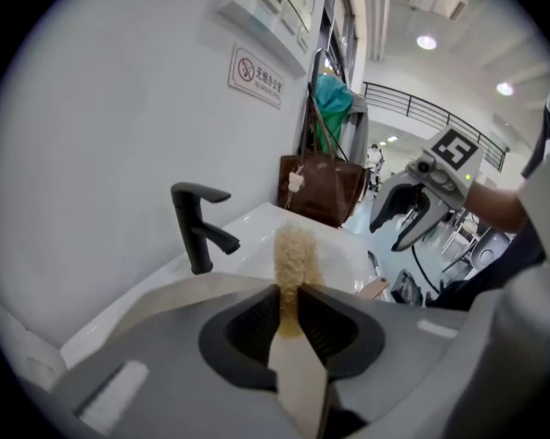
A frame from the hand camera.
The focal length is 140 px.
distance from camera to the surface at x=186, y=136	23.2 centimetres.
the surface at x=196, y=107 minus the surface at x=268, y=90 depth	-13.5 centimetres.
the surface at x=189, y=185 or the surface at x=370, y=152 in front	The surface at x=189, y=185.
